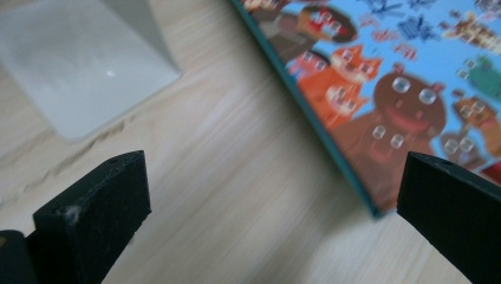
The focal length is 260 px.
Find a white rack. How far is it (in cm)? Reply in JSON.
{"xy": [76, 65], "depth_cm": 17.9}
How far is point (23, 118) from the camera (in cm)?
15.7
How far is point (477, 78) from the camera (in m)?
0.17
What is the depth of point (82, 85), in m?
0.17
